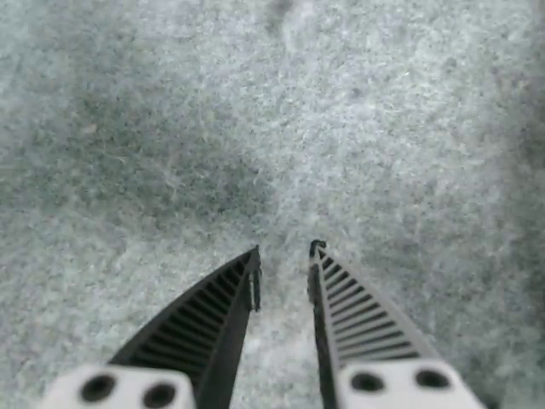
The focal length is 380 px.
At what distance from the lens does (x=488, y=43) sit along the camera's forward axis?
17.1 centimetres

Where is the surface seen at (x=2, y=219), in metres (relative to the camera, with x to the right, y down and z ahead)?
(-0.110, 0.006, 0.157)

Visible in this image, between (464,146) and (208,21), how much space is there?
123 mm

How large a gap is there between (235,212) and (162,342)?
0.077m

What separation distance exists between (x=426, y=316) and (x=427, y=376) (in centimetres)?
9.1

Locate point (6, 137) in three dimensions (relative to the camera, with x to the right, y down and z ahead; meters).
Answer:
(-0.111, -0.028, 0.160)

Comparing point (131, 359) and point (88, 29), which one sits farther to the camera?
point (88, 29)

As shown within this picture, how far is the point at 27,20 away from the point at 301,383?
191 mm

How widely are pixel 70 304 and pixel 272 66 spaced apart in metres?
0.129

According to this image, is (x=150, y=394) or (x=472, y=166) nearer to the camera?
(x=150, y=394)

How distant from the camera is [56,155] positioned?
6.28 inches

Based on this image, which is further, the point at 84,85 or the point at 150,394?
the point at 84,85

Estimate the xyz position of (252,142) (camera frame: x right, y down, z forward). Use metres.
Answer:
(-0.009, -0.026, 0.162)

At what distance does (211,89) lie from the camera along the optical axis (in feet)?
0.538

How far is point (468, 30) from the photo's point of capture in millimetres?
171

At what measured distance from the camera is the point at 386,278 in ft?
0.523

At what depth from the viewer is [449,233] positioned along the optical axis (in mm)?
162

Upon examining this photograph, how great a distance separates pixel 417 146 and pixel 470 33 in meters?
0.057

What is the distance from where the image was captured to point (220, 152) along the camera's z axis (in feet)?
0.530

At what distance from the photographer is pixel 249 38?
16.7 centimetres

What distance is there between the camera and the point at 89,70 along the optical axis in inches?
6.41
